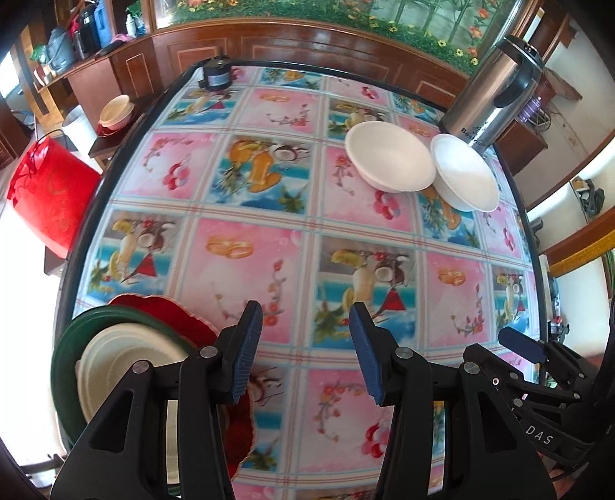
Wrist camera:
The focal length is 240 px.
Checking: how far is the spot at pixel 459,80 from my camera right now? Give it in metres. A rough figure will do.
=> ~0.79 m.
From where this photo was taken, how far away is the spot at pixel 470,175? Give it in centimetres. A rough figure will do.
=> ~34 cm.
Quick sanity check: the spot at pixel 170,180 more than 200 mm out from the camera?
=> Yep.
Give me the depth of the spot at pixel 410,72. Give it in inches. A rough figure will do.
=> ~33 in.
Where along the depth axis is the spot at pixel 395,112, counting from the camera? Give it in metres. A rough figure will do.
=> ~0.40 m.
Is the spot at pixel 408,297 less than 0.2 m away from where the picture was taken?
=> Nope.
